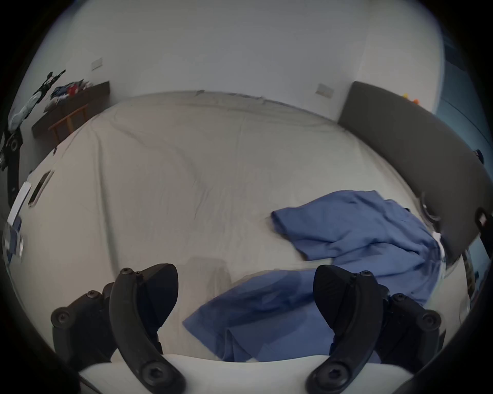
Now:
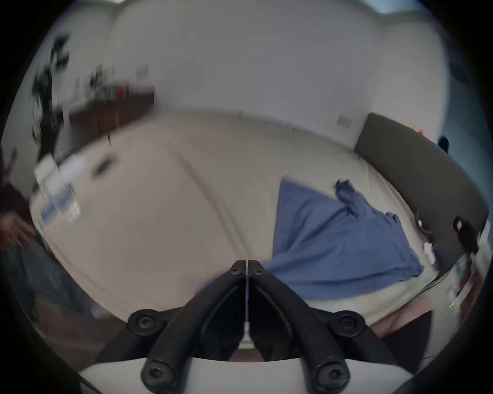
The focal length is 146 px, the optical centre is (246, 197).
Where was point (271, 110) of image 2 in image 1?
[236, 83]
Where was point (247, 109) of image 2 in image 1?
[208, 86]
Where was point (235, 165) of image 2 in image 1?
[153, 159]
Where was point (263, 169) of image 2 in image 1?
[194, 158]
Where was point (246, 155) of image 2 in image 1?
[179, 139]
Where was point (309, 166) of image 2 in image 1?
[275, 143]
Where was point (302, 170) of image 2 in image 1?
[262, 151]
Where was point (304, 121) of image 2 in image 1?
[277, 93]
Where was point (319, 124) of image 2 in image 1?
[295, 95]
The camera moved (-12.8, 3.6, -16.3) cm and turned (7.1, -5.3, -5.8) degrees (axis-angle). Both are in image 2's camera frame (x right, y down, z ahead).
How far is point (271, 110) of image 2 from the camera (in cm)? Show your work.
In image 1: (236, 83)
Lens distortion: too large to triangulate
Depth: about 118.5 cm
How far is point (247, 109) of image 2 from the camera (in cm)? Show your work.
In image 1: (208, 86)
Lens distortion: too large to triangulate
Depth: about 119.9 cm
